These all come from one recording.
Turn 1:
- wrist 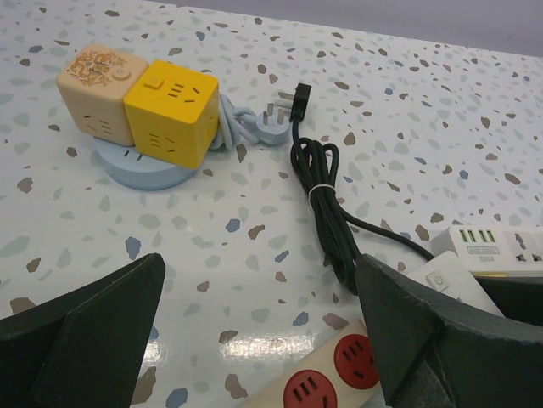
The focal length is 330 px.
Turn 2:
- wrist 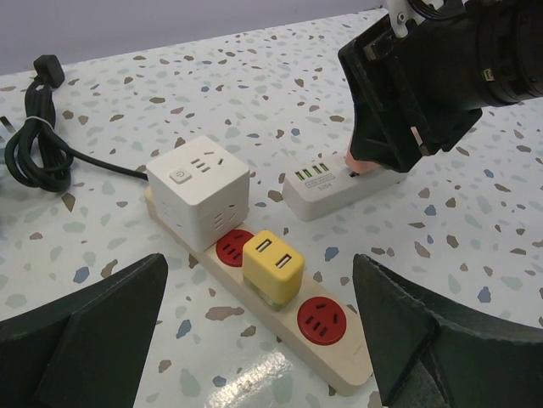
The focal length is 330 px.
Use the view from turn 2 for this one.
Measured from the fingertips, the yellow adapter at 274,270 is 68 millimetres away.
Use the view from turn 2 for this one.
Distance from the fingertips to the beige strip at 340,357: 125 millimetres.
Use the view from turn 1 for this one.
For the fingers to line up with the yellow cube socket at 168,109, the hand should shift 74 millimetres left.
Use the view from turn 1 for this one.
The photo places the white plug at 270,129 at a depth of 352 millimetres.
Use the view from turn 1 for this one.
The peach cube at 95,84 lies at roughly 255 millimetres from the camera.
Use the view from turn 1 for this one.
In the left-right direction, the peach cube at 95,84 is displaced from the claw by 132 millimetres left.
